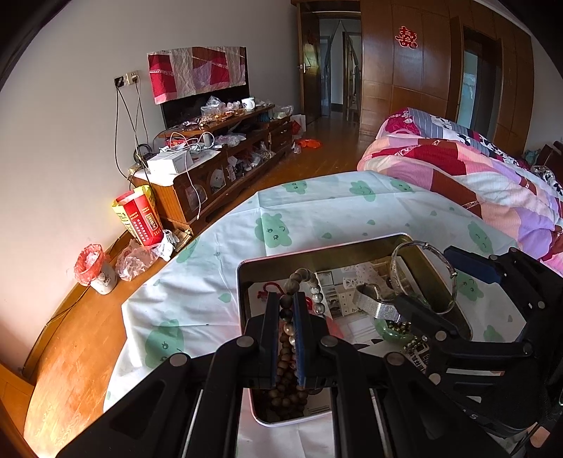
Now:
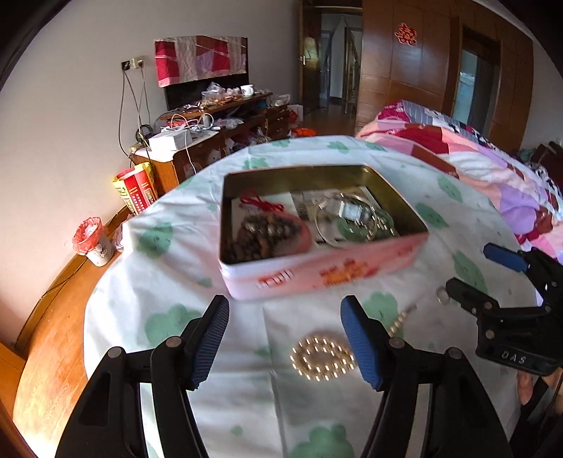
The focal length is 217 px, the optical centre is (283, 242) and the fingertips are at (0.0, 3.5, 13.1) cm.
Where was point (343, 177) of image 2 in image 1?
[378, 249]
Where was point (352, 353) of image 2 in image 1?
out of view
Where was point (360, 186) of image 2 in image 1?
[396, 256]
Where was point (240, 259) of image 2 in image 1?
[276, 406]
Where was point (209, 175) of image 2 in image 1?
[215, 242]
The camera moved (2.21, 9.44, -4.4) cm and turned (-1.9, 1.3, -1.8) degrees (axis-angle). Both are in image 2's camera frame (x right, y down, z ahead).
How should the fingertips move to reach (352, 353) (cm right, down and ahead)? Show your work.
Match in image 1: out of view, so can't triangulate
Estimated depth ≈ 14.2 cm
Right of the camera ≈ 5.2 cm
Down from the camera ≈ 8.4 cm
Offset = (right, down, depth) - fingertips = (5.2, 8.4, 14.2) - (0.0, 3.5, 13.1) = (5.2, 4.9, 1.1) cm
Between the fingers? no
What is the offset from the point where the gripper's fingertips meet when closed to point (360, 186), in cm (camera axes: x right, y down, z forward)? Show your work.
Match in image 1: (396, 256)
Lens distortion: too large to triangulate
Estimated depth ≈ 29.6 cm
Right of the camera ≈ 11.3 cm
Down from the camera ≈ -8.3 cm
Offset = (right, down, depth) - fingertips = (11.3, -8.3, 29.6) - (0.0, 3.5, 13.1) = (11.3, -11.8, 16.5) cm
Between the fingers? no
